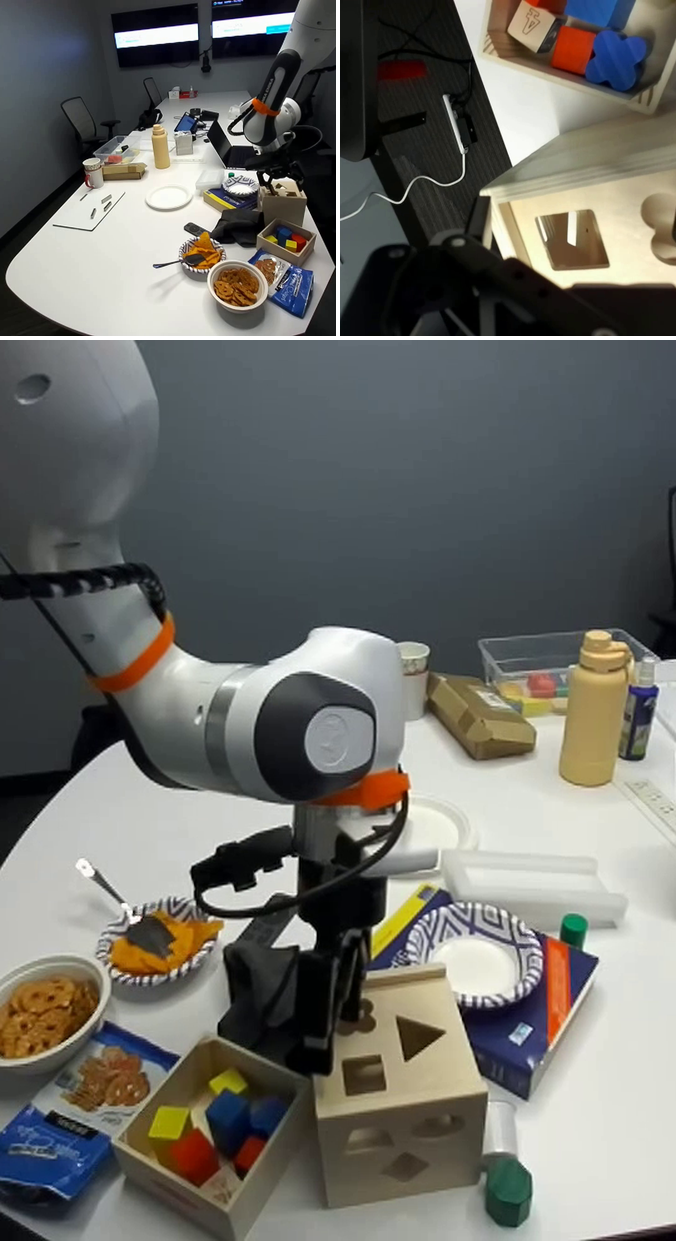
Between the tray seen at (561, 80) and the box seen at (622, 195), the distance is 0.11 m.
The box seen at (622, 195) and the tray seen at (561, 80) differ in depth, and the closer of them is the box.
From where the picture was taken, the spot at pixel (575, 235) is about 0.27 m away.
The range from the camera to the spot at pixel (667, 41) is 0.24 m.
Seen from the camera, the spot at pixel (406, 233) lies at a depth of 1.45 m.
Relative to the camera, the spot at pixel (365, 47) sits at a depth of 0.27 m.
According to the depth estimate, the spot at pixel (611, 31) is 0.23 m from the camera.
